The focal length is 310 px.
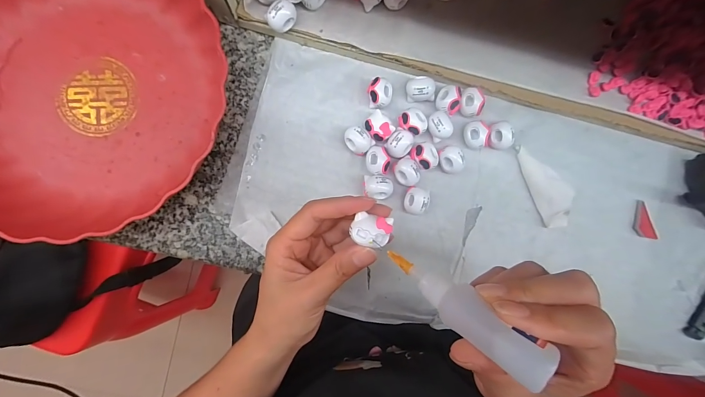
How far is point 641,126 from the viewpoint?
0.291 meters

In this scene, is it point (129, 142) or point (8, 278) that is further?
point (8, 278)

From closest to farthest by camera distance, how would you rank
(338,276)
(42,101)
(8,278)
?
(338,276), (42,101), (8,278)

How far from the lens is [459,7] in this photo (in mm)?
284

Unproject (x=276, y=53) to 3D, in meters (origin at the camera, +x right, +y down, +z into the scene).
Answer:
(-0.069, -0.131, 0.280)

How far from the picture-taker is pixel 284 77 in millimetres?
278

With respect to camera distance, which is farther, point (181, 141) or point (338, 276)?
point (181, 141)

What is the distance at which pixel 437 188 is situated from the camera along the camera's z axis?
0.294 m

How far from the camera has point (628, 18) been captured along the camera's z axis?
0.290 m

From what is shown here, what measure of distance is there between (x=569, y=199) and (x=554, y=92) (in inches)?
3.93

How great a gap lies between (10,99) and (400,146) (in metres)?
0.346

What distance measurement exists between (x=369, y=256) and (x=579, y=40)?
11.49 inches

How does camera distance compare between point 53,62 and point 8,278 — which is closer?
point 53,62

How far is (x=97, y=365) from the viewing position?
91.8 cm

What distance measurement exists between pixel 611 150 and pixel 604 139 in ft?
0.046

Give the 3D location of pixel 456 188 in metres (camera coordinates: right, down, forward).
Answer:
(0.099, -0.010, 0.295)

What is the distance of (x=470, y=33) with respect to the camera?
0.288 meters

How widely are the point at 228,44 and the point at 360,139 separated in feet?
0.496

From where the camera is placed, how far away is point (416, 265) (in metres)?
0.290

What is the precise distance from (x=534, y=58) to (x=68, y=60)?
1.376 ft

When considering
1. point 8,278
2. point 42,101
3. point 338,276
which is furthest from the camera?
point 8,278

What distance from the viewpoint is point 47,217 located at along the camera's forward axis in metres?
0.246

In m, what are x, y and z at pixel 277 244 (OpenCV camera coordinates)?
(-0.048, 0.030, 0.201)
